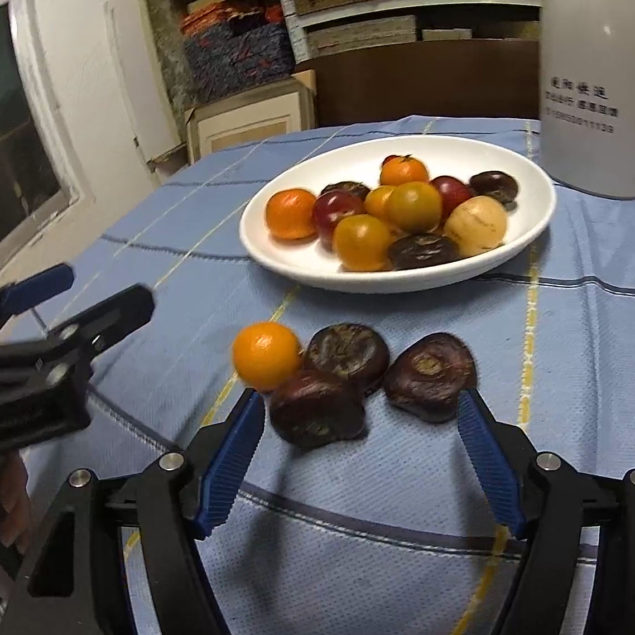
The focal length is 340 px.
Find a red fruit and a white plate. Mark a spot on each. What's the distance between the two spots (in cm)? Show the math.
Red fruit: pixel (333, 205), depth ~ 23.3 cm
White plate: pixel (532, 202), depth ~ 24.1 cm
Gap in the image plane ~ 15.5 cm
Depth gap = 24.1 - 23.3 = 0.8 cm
Total distance = sqrt(gap in the image plane**2 + depth gap**2) = sqrt(15.5**2 + 0.8**2) = 15.5 cm
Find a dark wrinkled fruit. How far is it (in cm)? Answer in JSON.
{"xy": [423, 384], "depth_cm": 14.6}
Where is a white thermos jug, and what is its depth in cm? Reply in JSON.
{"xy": [615, 117], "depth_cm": 21.7}
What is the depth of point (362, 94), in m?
1.015
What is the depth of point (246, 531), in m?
0.123
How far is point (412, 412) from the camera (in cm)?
14.7
